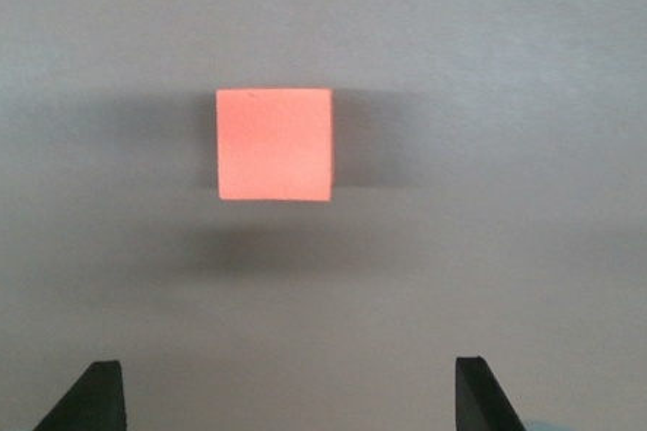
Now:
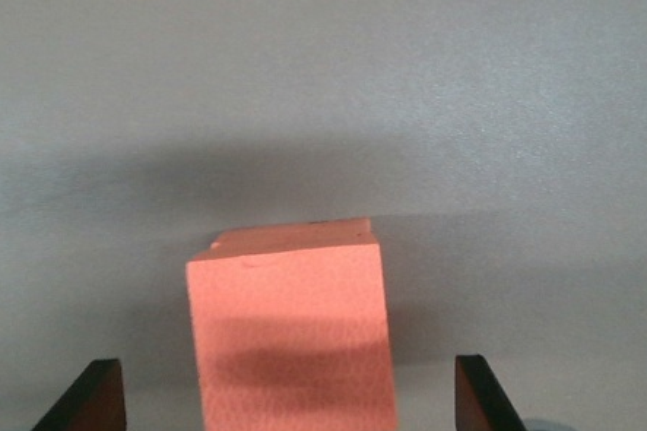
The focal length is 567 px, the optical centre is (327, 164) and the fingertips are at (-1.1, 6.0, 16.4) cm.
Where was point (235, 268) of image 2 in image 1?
[244, 95]
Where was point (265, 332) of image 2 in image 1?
[257, 135]
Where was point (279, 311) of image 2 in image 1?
[267, 124]
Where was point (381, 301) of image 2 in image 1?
[328, 129]
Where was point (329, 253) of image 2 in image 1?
[300, 92]
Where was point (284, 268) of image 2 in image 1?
[272, 99]
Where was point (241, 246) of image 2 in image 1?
[248, 88]
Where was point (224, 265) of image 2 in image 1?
[238, 93]
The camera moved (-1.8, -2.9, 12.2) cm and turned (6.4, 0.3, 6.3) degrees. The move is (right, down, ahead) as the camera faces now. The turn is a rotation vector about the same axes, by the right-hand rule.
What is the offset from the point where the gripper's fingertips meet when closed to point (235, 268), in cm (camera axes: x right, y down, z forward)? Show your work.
In image 1: (244, 95)
Lens distortion: small
Corrected for the turn = (244, 95) rotated by (-6.4, -0.3, -6.3) degrees = (238, 168)
Parallax in y = 168 - 268 = -100 px
Pixels from centre = 168 - 164 = 4 px
Depth = (focal length * move down - pixels from centre * move ahead) / parallax = (567 * (-2.9) - 4 * 12.2) / (-100) = (-1644.3 - 48.8) / (-100) = -1693.1 / (-100) = 16.9 cm
Right of the camera = (x - centre x) * depth / focal length = (235 - 327) * 16.9 / 567 = -2.7 cm
Down from the camera = (y - centre y) * depth / focal length = (268 - 164) * 16.9 / 567 = 3.1 cm
From the fingertips = (right, down, depth) - fingertips = (-2.7, 3.1, 16.9) - (-1.1, 6.0, 16.4) = (-1.6, -2.9, 0.5) cm
Would closing now pinch that exact spot? no
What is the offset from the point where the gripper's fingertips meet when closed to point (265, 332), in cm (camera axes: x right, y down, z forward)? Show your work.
In image 1: (257, 135)
Lens distortion: small
Corrected for the turn = (257, 135) rotated by (-6.4, -0.3, -6.3) degrees = (255, 206)
Parallax in y = 206 - 332 = -126 px
Pixels from centre = 206 - 164 = 42 px
Depth = (focal length * move down - pixels from centre * move ahead) / parallax = (567 * (-2.9) - 42 * 12.2) / (-126) = (-1644.3 - 512.4) / (-126) = -2156.7 / (-126) = 17.1 cm
Right of the camera = (x - centre x) * depth / focal length = (265 - 327) * 17.1 / 567 = -1.9 cm
Down from the camera = (y - centre y) * depth / focal length = (332 - 164) * 17.1 / 567 = 5.1 cm
From the fingertips = (right, down, depth) - fingertips = (-1.9, 5.1, 17.1) - (-1.1, 6.0, 16.4) = (-0.8, -0.9, 0.7) cm
Would closing now pinch that exact spot? maybe
